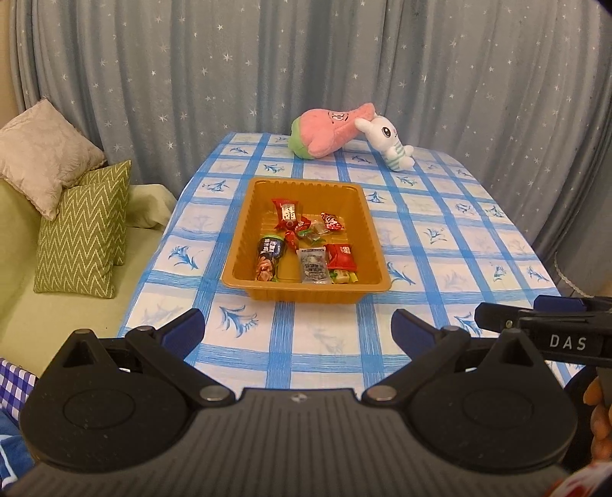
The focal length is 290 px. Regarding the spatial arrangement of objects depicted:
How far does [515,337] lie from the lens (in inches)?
2.81

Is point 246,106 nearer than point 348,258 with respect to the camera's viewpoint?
No

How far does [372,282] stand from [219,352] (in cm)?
22.5

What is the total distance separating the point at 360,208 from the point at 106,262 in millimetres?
770

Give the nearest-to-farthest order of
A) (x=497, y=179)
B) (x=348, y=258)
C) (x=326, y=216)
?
(x=348, y=258) < (x=326, y=216) < (x=497, y=179)

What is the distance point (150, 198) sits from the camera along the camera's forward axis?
0.95 metres

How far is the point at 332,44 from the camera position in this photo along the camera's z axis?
802 millimetres

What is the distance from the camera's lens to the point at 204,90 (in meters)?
0.85

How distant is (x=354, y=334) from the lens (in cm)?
36.7

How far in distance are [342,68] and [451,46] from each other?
422mm

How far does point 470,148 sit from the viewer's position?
94.9 cm

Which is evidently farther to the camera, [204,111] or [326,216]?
[204,111]

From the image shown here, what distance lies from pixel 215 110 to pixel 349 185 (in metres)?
0.64

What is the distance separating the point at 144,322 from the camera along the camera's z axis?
352 mm

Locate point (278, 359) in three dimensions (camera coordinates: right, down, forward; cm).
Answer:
(-2.5, 14.6, 33.3)

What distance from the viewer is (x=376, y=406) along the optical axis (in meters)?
0.06

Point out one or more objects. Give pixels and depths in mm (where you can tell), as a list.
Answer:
- green zigzag cushion [84,233]: 716 mm
- clear packet [314,266]
- red packet [341,257]: 447 mm
- dark tall packet [270,256]: 435 mm
- white rabbit [386,142]: 681 mm
- beige cushion [42,153]

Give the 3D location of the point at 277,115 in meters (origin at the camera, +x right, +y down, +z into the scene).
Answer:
(-0.071, -0.439, 0.923)
